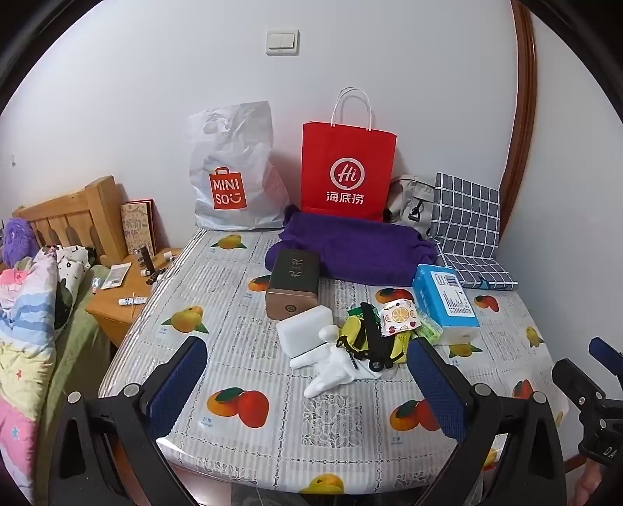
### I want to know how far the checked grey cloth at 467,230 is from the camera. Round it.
approx. 22 in

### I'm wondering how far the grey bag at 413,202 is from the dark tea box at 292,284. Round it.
approx. 17 in

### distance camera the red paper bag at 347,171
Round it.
approx. 21 in

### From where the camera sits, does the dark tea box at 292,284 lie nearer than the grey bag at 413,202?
yes

